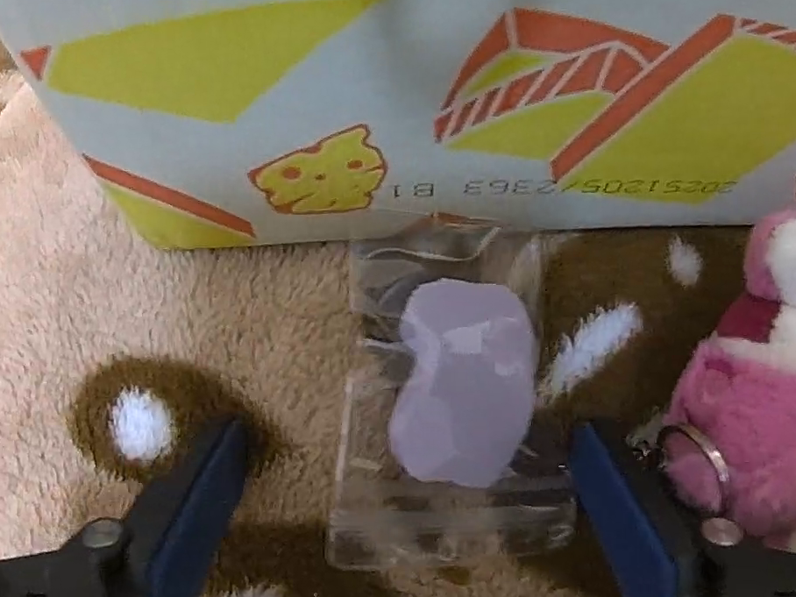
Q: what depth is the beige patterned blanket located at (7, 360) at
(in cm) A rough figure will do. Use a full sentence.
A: Along the camera's viewing axis, the beige patterned blanket located at (7, 360) is 12 centimetres out.
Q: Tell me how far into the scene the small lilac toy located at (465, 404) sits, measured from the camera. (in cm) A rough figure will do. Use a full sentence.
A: In camera coordinates, the small lilac toy located at (465, 404) has a depth of 10 centimetres.
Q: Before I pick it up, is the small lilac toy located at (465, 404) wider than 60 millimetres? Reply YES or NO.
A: NO.
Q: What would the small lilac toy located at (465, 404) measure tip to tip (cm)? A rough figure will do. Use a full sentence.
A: In the real world, the longest dimension of the small lilac toy located at (465, 404) is about 4 centimetres.
